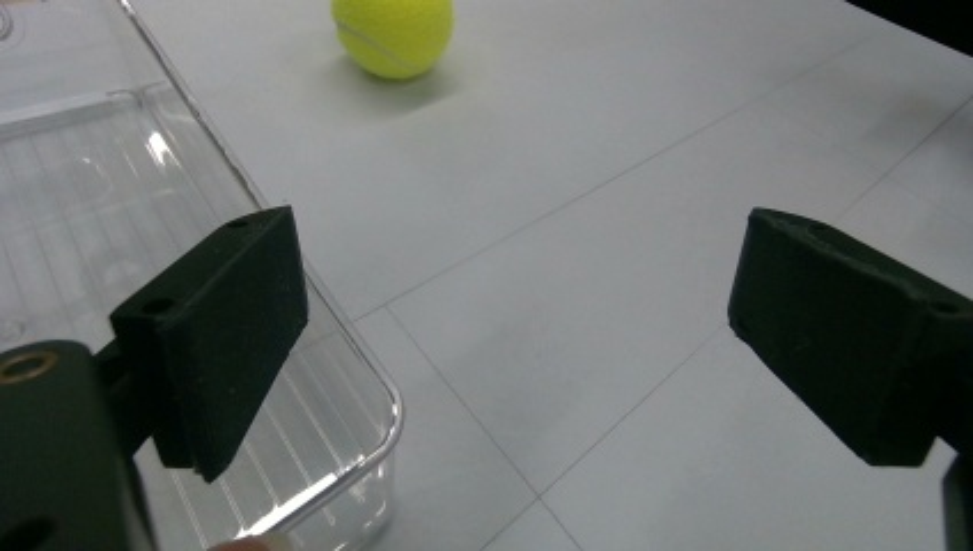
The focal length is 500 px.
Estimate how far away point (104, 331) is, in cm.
17.2
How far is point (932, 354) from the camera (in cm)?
6.2
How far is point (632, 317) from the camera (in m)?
0.214
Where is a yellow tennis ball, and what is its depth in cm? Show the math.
Pixel: (393, 30)
Opposite edges: (340, 39), (448, 39)
Span in the image = 448 - 340 = 108 px
Physical span ≈ 5.8 cm
Depth = focal length · physical span / span in the image = 500 · 5.8 / 108 = 26.9 cm
